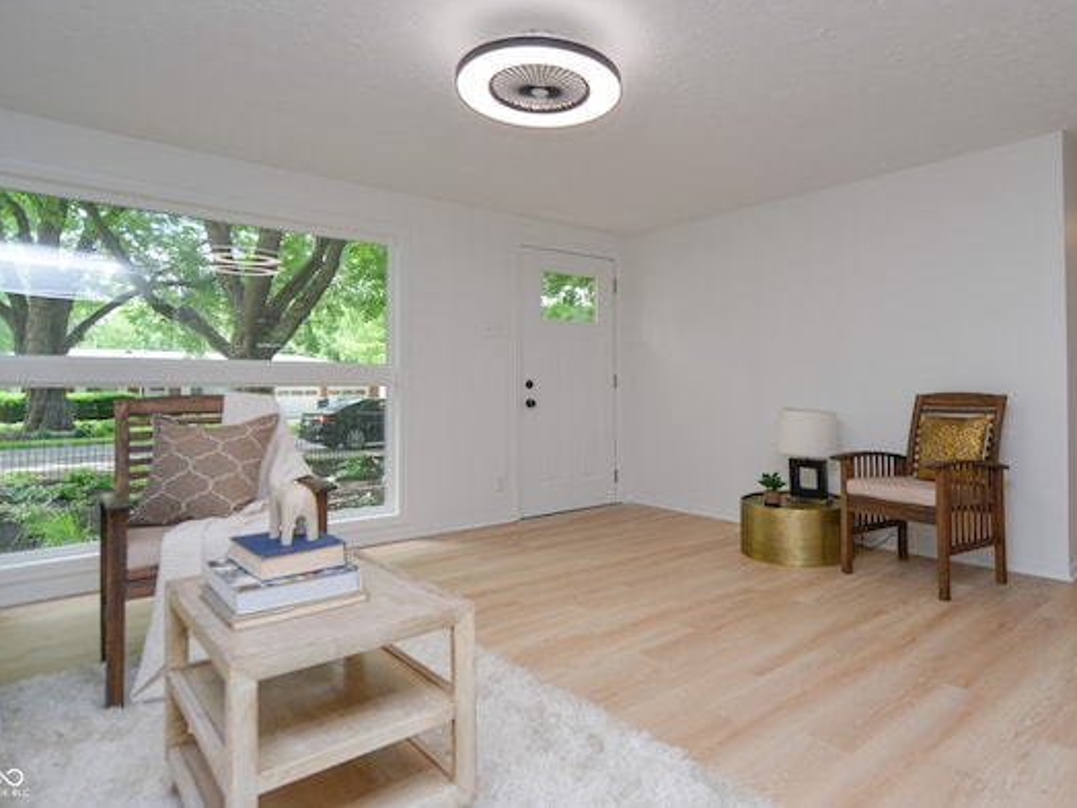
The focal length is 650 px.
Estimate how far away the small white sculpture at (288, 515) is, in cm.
155.1
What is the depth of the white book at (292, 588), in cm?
145.9
